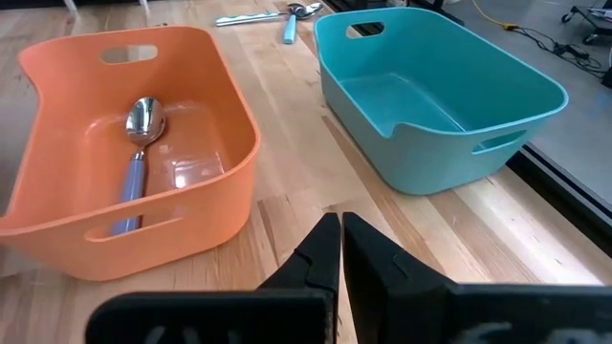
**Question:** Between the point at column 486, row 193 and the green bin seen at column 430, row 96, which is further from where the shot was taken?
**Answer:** The green bin seen at column 430, row 96

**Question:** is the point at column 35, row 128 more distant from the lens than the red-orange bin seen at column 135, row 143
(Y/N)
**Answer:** N

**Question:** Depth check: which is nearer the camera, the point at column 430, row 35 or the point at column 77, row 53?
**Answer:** The point at column 77, row 53

